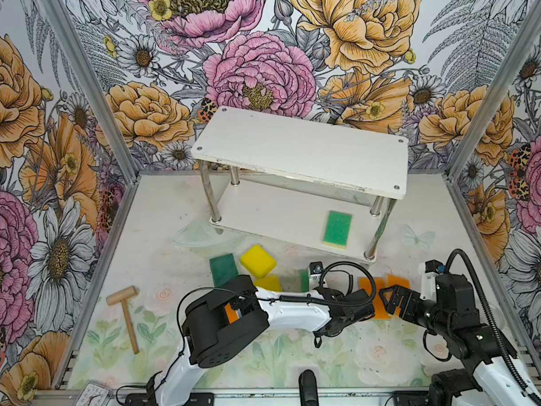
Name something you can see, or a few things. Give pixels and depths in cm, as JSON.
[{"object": "black stapler", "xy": [307, 380], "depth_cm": 76.4}, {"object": "small wooden mallet", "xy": [114, 297], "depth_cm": 91.0}, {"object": "small white alarm clock", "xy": [93, 398], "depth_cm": 75.4}]
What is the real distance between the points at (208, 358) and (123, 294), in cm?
53.3
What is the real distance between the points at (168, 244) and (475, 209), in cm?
103.3
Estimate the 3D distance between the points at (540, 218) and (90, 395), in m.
1.175
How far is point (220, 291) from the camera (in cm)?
53.1
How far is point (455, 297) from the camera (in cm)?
61.7
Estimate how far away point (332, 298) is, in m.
0.672
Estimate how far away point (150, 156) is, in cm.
124.1
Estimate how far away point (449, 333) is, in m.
0.608
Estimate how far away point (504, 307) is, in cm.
94.0
